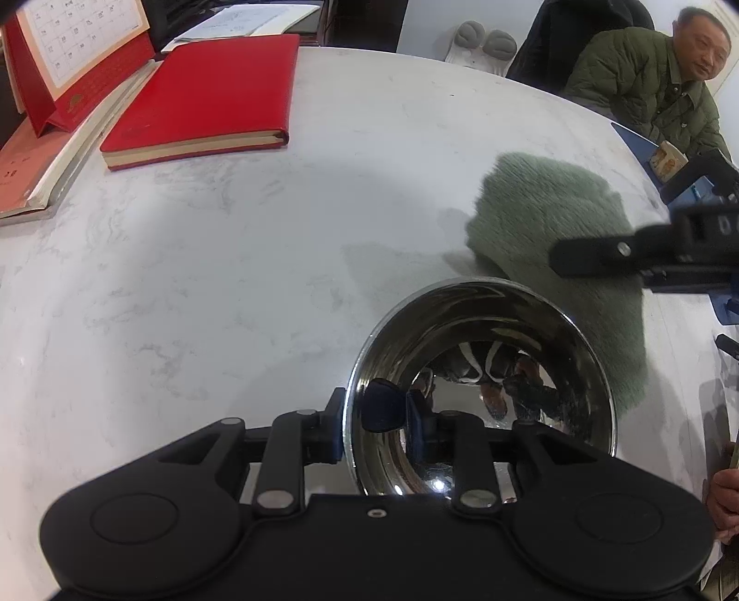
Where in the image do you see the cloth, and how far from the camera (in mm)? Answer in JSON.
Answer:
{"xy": [545, 208], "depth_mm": 154}

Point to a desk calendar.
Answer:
(79, 51)

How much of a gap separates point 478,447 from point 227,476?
6.4cm

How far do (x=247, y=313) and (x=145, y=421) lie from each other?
9.0cm

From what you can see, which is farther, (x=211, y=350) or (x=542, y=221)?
(x=211, y=350)

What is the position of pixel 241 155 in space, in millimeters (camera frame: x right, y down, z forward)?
(-113, -135, 247)

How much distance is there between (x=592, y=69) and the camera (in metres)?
0.625

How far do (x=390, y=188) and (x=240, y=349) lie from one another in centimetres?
16.3

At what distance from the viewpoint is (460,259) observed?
23.5cm

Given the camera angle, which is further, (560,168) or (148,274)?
(148,274)

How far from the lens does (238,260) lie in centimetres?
20.7

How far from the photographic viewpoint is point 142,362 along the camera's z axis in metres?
0.169

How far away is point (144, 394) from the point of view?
0.162 metres

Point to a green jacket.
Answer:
(647, 83)

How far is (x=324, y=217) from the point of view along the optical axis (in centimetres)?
23.2

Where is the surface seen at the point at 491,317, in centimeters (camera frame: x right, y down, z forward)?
(4.9, 0.0, 14.4)

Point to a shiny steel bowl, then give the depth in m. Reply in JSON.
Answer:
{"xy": [485, 324], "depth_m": 0.145}

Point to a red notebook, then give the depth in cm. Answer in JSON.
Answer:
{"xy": [203, 93], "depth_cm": 24.9}

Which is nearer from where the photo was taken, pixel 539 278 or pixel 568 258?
pixel 568 258

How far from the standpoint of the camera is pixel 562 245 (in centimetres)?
14.4

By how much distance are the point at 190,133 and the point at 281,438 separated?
0.263 meters

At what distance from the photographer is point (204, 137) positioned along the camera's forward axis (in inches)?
8.88

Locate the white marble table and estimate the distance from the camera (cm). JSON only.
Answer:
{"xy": [231, 278], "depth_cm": 20.2}
